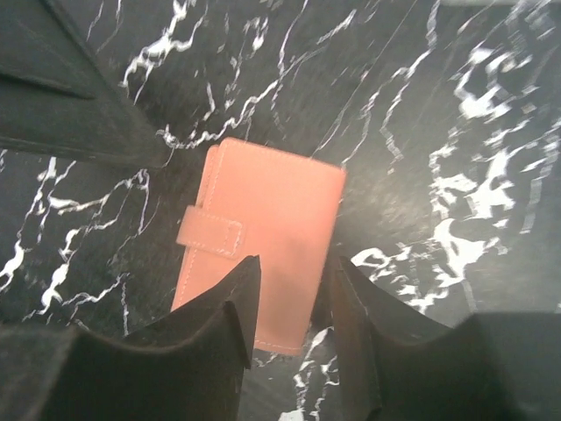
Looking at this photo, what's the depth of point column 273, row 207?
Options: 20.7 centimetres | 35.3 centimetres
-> 20.7 centimetres
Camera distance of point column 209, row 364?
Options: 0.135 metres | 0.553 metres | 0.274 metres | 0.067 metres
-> 0.067 metres
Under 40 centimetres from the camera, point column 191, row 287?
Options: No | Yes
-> Yes
